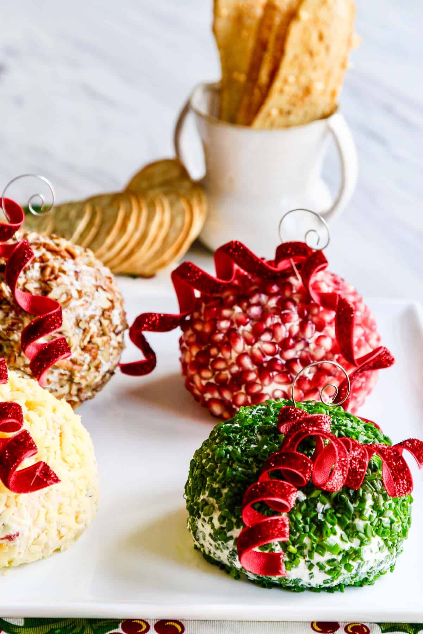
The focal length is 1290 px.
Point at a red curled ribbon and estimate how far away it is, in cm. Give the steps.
Location: (261, 271)
Edge pixels: (141, 314), (354, 310)
Size in the image = sqrt((354 - 141)^2 + (314 - 310)^2) = 213 px
Real size ≈ 9.6 cm
Depth = focal length * real size / size in the image = 1290 * 9.6 / 213 = 58.1 cm
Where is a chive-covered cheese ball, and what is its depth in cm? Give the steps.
Location: (315, 513)
Edge pixels: (191, 461), (400, 549)
Size in the image = sqrt((400 - 191)^2 + (549 - 461)^2) = 227 px
Real size ≈ 8.7 cm
Depth = focal length * real size / size in the image = 1290 * 8.7 / 227 = 49.4 cm
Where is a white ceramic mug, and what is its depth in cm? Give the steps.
Location: (263, 172)
Edge pixels: (177, 156), (355, 185)
Size in the image = sqrt((355 - 177)^2 + (185 - 156)^2) = 180 px
Real size ≈ 10.3 cm
Depth = focal length * real size / size in the image = 1290 * 10.3 / 180 = 73.8 cm
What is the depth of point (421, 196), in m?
0.905
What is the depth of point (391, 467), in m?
0.495
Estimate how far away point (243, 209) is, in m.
0.741
